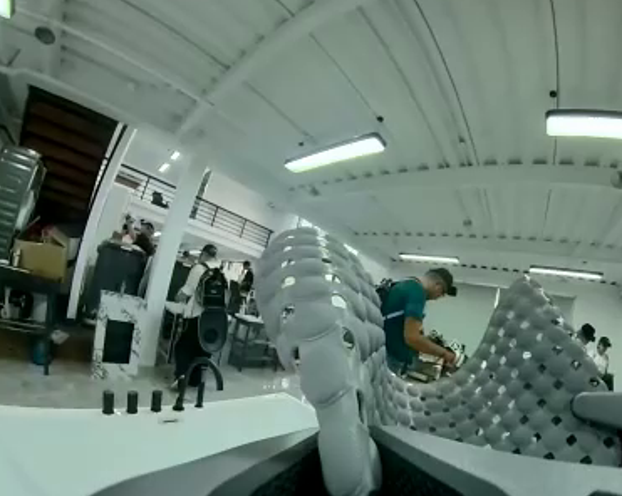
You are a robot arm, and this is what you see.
The range from the camera to the point at column 150, row 309 is 2.71 m.
The photo places the point at column 156, row 103 at a depth of 2.64 m.
The point at column 584, row 230 lies at roughly 2.22 m from the camera.
The nearer to the camera, of the point at column 329, row 176 and the point at column 259, row 106, is the point at column 259, row 106.
In camera coordinates, the point at column 555, row 203 has a depth of 2.13 m.
The point at column 220, row 138 sits 3.20 m from the camera.
The point at column 156, row 103 and the point at column 329, row 176 sit about 2.29 m from each other.
